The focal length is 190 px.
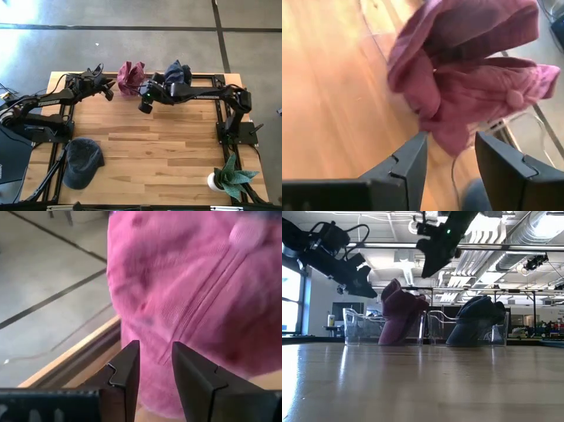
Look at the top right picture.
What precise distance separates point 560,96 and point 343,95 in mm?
1984

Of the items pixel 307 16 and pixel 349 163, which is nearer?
pixel 349 163

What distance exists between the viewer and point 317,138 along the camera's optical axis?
26.5 cm

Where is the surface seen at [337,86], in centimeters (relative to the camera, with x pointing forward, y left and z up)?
(30.1, 13.0, 2.9)

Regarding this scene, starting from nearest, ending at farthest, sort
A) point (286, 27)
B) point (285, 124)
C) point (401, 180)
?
point (401, 180) < point (285, 124) < point (286, 27)

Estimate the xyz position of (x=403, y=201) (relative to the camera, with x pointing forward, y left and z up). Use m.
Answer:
(0.055, 0.006, -0.028)

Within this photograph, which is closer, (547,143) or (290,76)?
(290,76)

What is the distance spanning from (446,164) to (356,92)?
0.18m

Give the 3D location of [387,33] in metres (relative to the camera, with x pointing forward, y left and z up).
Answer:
(0.366, 0.066, 0.137)

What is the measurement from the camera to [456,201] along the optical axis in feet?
0.95

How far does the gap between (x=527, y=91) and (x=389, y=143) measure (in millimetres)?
202

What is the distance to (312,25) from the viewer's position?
1.073ft

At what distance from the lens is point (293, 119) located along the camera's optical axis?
26.6 centimetres

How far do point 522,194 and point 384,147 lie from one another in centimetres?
24.9

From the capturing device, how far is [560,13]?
2062 mm

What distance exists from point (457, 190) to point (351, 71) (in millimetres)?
256

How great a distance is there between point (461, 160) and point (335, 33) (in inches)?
12.00

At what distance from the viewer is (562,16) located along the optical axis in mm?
1994

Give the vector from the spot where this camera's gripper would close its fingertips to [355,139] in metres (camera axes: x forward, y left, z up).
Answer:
(0.172, 0.115, -0.029)

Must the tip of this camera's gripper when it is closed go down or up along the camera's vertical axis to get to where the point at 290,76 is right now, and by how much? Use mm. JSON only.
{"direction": "up", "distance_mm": 62}

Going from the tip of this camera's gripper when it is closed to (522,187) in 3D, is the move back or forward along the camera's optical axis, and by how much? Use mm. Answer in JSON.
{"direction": "back", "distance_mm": 50}

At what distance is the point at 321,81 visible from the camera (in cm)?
29.6

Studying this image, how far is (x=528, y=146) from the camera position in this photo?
1.39 metres

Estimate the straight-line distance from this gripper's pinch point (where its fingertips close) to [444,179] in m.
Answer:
0.21

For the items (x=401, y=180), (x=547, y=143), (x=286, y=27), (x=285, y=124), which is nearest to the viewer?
(x=401, y=180)

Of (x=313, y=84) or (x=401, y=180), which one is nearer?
(x=401, y=180)

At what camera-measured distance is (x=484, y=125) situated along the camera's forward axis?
35.1cm
